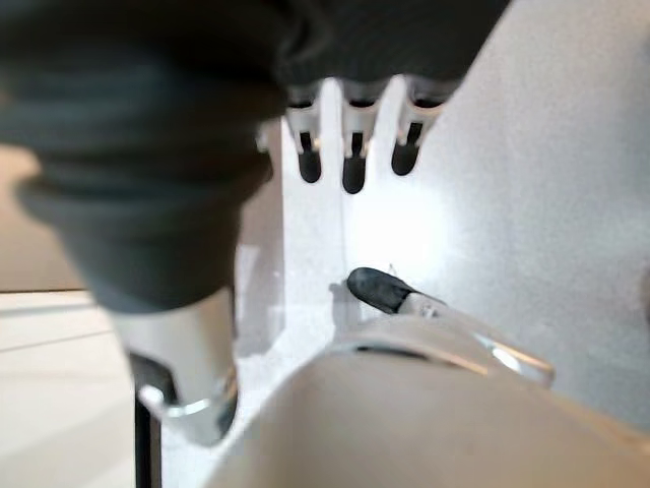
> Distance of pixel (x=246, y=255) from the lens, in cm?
70.0 centimetres.
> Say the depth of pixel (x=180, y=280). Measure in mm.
67 millimetres.
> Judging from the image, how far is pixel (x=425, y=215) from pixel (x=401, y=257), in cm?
10.4 centimetres.
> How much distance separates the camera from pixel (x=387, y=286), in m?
0.597 metres.
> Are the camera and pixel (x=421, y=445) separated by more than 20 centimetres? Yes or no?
No.
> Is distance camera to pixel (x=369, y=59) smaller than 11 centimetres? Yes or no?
Yes.
